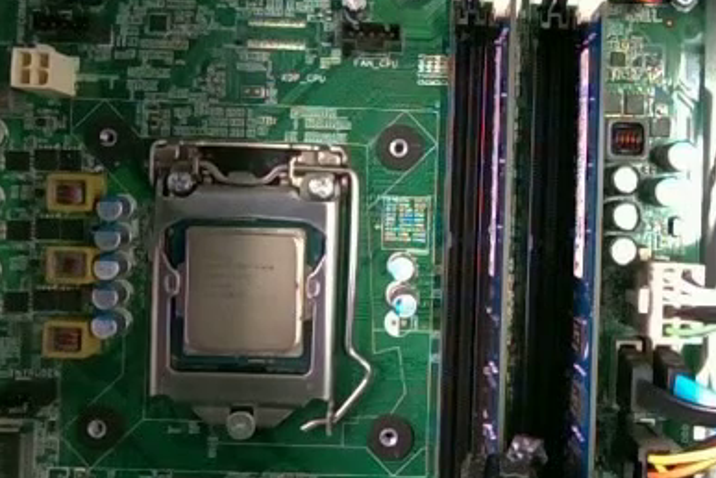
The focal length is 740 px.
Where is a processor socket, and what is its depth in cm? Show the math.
Pixel: (237, 301)
Opposite edges: (244, 226), (244, 356)
Apparent span = 356 - 226 = 130 px
Physical span: about 3.2 cm
Distance from the camera = focal length * physical span / apparent span = 740 * 3.2 / 130 = 18.2 cm
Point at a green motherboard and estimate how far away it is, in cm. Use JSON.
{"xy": [235, 21], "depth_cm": 19.1}
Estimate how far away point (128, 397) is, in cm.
18.8
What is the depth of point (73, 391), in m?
0.188
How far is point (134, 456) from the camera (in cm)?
18.8
